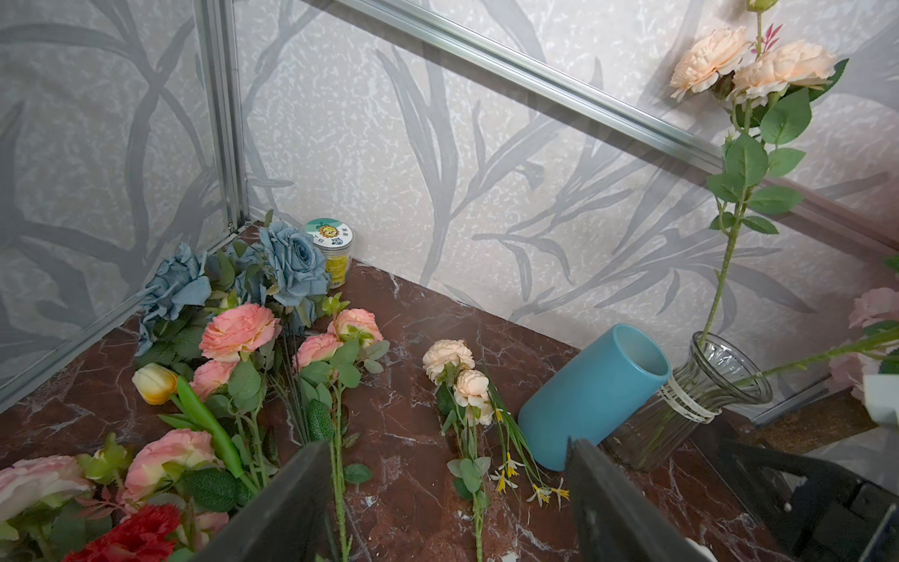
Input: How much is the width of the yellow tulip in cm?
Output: 4.2 centimeters.
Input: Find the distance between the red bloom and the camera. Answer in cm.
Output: 21.8 centimeters.
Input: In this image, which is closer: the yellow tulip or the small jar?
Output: The yellow tulip.
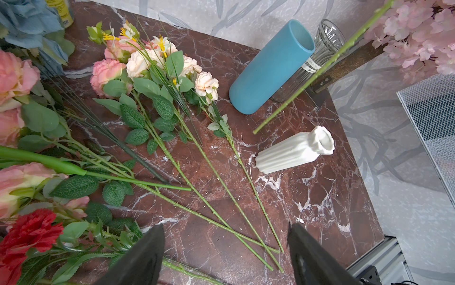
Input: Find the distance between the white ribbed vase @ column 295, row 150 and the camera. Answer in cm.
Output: 31.6 centimeters.
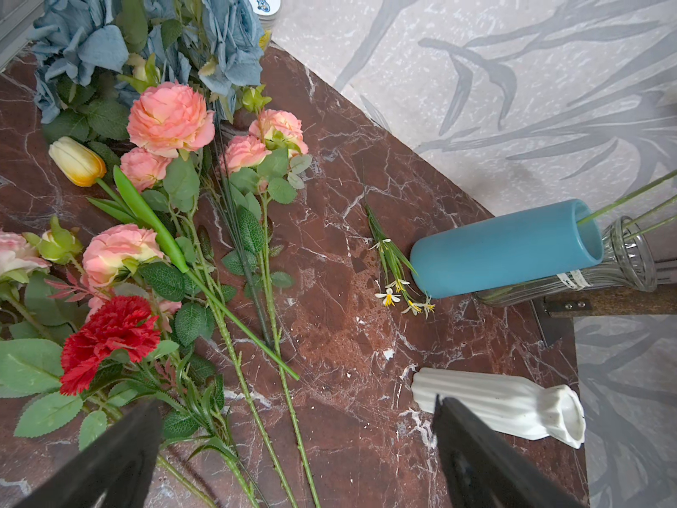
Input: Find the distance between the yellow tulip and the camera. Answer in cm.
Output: 26.0 centimeters.
